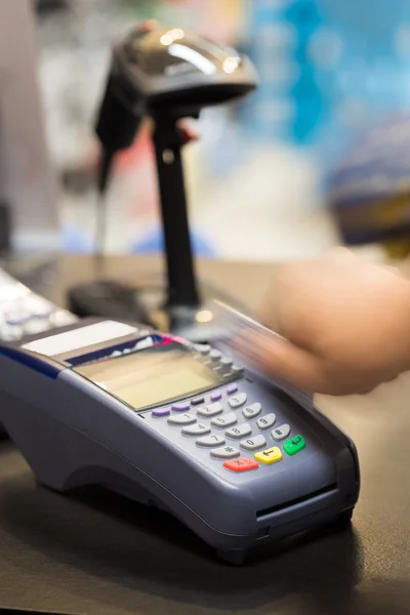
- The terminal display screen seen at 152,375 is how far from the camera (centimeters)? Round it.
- 69 cm
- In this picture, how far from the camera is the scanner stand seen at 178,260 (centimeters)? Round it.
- 99 cm
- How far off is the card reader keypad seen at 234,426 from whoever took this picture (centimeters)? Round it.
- 66 cm
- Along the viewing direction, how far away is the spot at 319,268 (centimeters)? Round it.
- 66 cm
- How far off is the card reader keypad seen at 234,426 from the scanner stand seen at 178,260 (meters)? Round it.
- 0.35 m
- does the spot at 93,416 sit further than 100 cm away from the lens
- No
